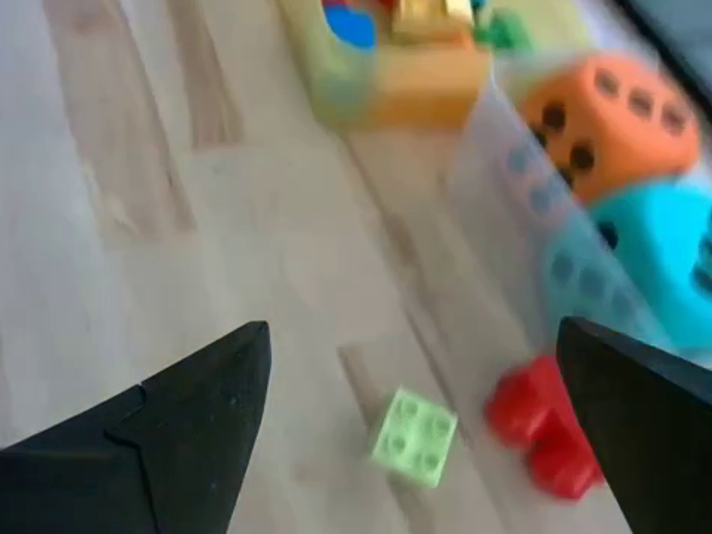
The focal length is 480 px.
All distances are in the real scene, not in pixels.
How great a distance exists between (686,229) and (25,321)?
297 mm

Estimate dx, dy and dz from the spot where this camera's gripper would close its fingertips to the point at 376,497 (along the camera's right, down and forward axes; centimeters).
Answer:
(-0.7, 8.4, 10.4)

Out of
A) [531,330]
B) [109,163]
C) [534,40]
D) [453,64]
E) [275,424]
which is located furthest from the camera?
[534,40]

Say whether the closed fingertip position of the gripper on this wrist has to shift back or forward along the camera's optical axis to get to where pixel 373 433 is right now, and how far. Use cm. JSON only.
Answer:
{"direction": "forward", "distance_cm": 11.4}

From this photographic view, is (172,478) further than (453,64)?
No

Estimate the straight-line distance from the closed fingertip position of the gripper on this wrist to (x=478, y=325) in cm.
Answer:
16.6

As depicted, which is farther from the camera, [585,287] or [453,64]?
[453,64]

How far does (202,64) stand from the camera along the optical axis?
11.64 inches

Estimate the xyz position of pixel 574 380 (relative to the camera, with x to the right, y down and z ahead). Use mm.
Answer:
(46, 24, 98)

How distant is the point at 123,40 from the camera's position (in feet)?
0.943

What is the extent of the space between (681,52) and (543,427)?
0.412m

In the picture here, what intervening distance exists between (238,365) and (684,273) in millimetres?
204

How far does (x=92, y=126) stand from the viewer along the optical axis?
25.7 cm

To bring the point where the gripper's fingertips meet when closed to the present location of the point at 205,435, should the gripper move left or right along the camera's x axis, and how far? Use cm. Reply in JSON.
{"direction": "left", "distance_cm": 3.9}

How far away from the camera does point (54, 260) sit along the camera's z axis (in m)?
0.222

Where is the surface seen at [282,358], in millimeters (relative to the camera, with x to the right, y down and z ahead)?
(-34, 43, 230)

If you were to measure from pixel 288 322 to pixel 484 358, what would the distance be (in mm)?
106

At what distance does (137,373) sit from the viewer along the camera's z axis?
211 millimetres

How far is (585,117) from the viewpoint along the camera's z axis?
0.245m

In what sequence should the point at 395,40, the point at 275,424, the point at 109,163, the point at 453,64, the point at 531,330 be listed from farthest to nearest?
the point at 395,40 → the point at 453,64 → the point at 531,330 → the point at 109,163 → the point at 275,424

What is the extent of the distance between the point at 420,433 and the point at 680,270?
13.6 centimetres

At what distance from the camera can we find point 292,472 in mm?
209

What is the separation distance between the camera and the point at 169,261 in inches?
9.30

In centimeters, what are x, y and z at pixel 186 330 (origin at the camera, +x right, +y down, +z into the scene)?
(-7.7, 2.9, 22.4)

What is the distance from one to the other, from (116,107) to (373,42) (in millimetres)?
148

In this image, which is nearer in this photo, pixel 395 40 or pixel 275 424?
pixel 275 424

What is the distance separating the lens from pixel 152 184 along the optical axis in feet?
0.825
